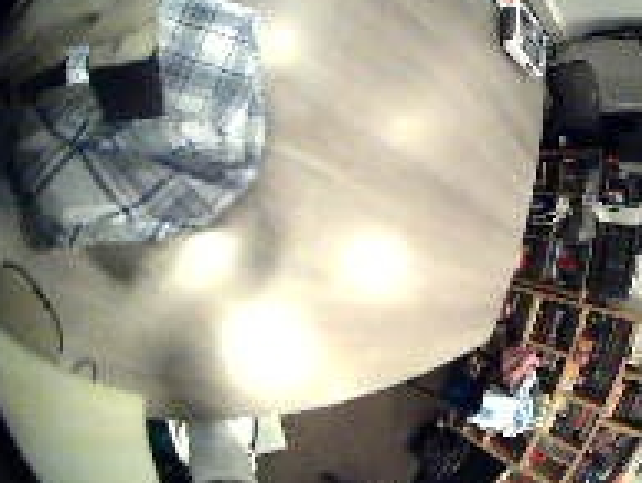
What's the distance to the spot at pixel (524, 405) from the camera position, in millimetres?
854 millimetres
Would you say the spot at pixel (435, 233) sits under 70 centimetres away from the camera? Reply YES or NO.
YES
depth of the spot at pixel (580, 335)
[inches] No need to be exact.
40 inches
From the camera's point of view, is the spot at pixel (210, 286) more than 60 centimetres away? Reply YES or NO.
NO
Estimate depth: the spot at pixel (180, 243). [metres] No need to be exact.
0.24 metres
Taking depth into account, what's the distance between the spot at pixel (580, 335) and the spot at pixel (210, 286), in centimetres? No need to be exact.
206 centimetres
